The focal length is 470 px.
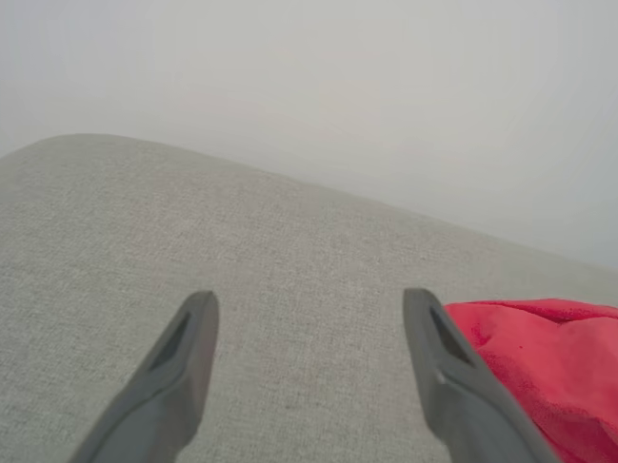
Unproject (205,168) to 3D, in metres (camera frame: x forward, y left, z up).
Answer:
(0.491, 0.107, 0.064)

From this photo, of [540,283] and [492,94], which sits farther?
[492,94]

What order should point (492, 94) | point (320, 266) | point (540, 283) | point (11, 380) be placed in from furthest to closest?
1. point (492, 94)
2. point (540, 283)
3. point (320, 266)
4. point (11, 380)

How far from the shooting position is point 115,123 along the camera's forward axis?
70.7 cm

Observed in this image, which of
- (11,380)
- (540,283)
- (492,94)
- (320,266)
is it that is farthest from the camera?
(492,94)

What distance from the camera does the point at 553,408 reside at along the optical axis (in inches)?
8.79

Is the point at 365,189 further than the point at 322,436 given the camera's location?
Yes

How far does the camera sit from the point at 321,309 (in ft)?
1.041

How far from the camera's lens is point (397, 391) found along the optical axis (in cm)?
27.1

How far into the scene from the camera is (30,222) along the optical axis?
34.7 cm

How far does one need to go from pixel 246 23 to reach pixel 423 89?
24.7 centimetres

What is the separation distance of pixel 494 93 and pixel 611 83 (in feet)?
0.487

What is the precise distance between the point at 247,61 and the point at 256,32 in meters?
0.039

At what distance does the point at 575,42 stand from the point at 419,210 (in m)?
0.294

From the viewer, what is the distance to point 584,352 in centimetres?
26.0

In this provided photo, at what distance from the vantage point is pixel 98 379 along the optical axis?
9.51 inches

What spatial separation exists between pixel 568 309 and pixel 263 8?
507 mm

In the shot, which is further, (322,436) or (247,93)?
(247,93)

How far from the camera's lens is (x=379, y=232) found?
434mm

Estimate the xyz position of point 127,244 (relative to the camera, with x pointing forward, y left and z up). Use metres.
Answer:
(0.341, 0.132, -0.010)

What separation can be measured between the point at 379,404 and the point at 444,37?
500 mm

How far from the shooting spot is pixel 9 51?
675 mm

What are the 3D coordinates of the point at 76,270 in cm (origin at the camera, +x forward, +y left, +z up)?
(30.8, 15.3, -2.6)
